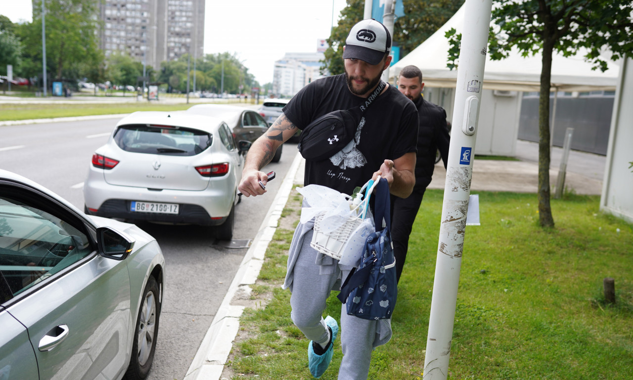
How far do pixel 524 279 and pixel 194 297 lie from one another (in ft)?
10.7

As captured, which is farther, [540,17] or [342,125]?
[540,17]

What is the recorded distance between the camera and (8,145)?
1405cm

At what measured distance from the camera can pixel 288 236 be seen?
269 inches

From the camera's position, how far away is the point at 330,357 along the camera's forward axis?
3176mm

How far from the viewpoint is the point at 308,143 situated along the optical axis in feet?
8.85

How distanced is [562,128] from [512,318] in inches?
996

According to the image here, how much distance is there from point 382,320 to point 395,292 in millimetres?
245

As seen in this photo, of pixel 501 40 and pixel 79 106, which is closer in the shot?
pixel 501 40

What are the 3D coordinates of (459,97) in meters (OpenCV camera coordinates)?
(0.71, -0.46, 2.65)

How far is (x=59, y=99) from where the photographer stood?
164ft

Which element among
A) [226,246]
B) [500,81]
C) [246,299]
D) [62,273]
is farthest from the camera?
[500,81]

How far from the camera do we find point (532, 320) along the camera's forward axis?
433cm

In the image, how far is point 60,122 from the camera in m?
23.2

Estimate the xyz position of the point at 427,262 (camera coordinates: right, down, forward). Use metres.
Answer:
(1.21, 0.80, 5.88)

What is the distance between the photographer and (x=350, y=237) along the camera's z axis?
7.73 feet

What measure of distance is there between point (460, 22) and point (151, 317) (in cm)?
814

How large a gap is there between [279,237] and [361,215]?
445 cm

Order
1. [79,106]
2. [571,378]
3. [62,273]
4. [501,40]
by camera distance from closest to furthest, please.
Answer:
[62,273], [571,378], [501,40], [79,106]

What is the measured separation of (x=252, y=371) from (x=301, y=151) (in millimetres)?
1482

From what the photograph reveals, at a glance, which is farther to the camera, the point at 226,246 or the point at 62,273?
the point at 226,246

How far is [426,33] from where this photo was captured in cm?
1769

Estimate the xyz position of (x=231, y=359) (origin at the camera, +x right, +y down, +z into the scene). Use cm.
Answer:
(-56, 111, 350)
